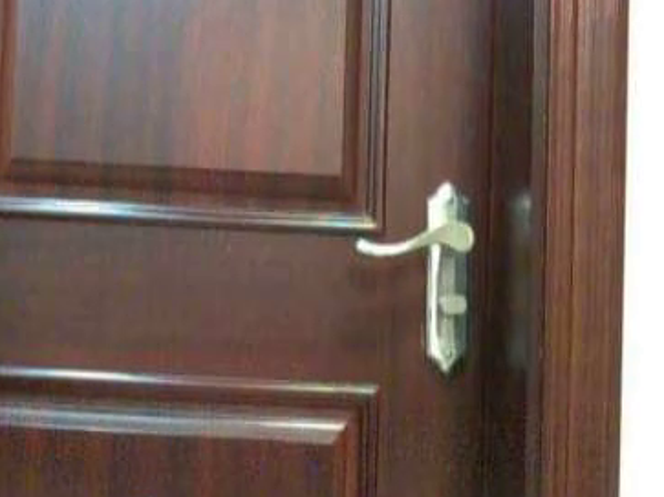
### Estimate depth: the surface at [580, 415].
Estimated at 21.2 inches.

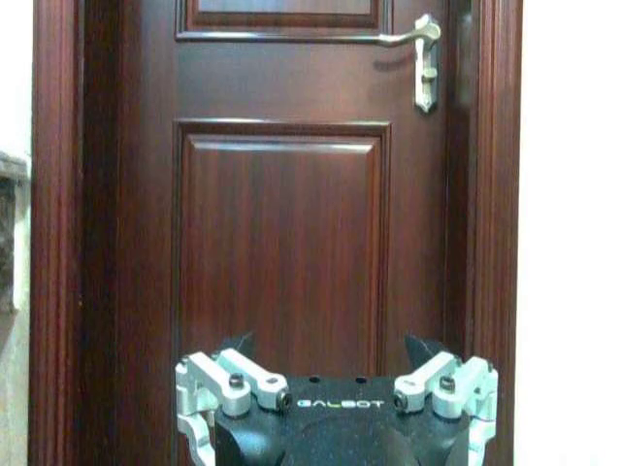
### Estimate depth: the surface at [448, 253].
Estimated at 24.2 inches.

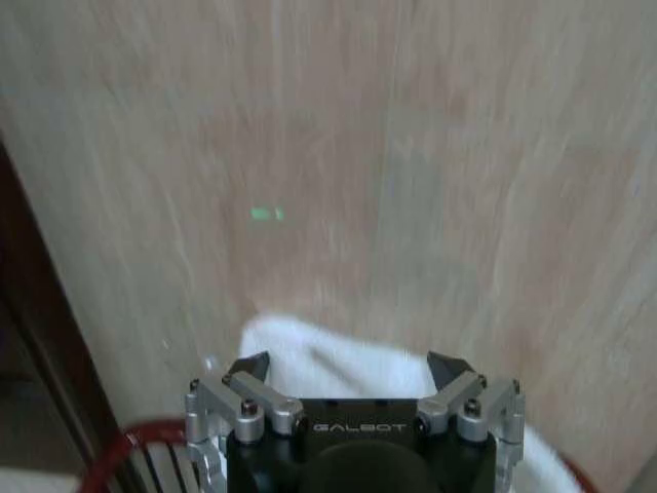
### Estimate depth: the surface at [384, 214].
Estimated at 9.9 inches.

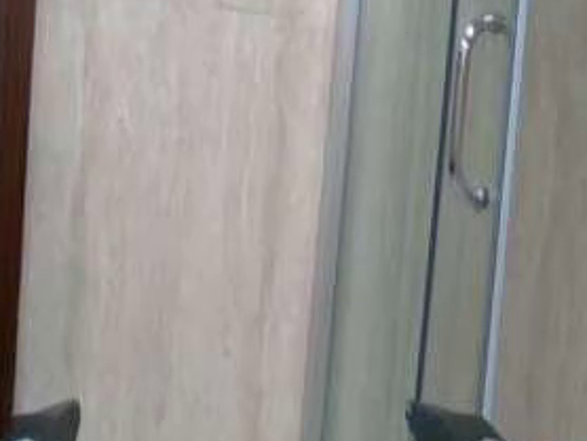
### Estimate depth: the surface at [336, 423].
Estimated at 48.9 inches.

